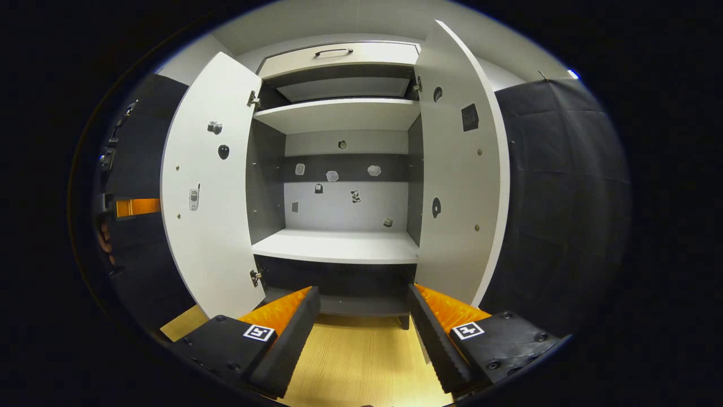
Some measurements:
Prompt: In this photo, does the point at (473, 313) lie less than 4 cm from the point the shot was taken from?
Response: No.

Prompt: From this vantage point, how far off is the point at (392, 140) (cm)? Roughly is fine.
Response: Approximately 68 cm.

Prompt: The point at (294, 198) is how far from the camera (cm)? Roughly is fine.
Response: Approximately 74 cm.

